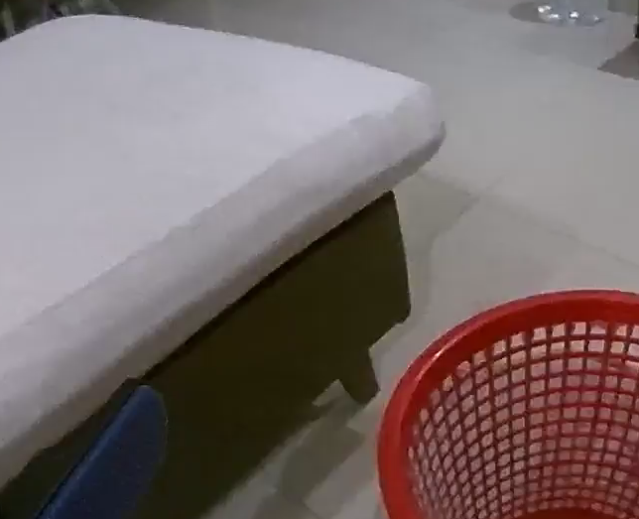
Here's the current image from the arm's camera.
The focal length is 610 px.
[request] camera to pixel (476, 182) distance pls
[cm]
[reply] 104.1 cm.
[request] Which one is more in the foreground, pixel (542, 265) or pixel (84, 258)?
[reply] Pixel (84, 258).
[request] Give me the range from the camera to pixel (616, 378). [cm]
[reply] 33.2 cm.
[request] Is the gap between the camera and pixel (302, 504) smaller than 30 cm?
[reply] No.
[request] Report the depth value at pixel (569, 111). [cm]
[reply] 117.8 cm.
[request] What's the camera depth reading for pixel (532, 55)? [cm]
[reply] 139.9 cm.
[request] How far is pixel (84, 258) to pixel (542, 265)? [cm]
[reply] 69.8 cm.
